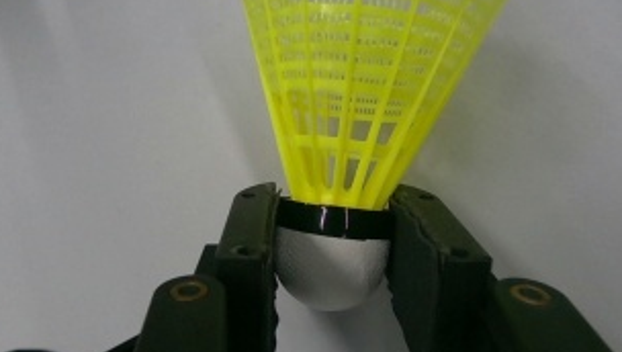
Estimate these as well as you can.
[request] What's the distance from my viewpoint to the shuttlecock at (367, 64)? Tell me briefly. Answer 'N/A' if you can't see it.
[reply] Roughly 2.7 in.
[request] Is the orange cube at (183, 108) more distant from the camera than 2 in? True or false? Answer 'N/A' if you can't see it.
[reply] N/A
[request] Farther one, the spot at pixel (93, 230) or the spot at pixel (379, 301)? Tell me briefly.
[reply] My answer is the spot at pixel (93, 230).
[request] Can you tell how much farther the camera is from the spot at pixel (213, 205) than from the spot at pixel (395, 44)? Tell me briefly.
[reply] Roughly 2.5 in.
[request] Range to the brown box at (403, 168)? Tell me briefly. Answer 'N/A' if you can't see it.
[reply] N/A
